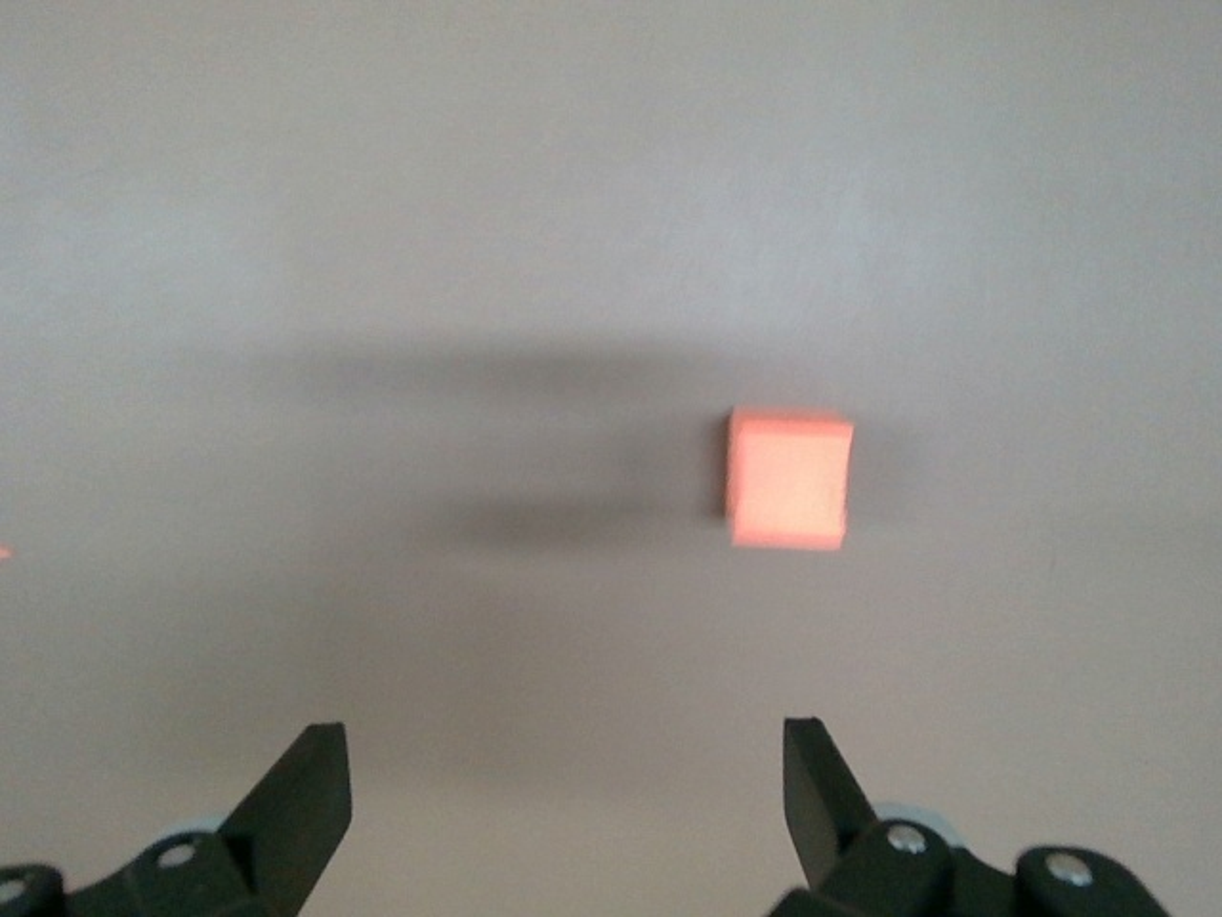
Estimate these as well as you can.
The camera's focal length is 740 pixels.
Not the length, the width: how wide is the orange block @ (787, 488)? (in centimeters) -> About 6.4 cm
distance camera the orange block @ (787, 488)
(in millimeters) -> About 408 mm
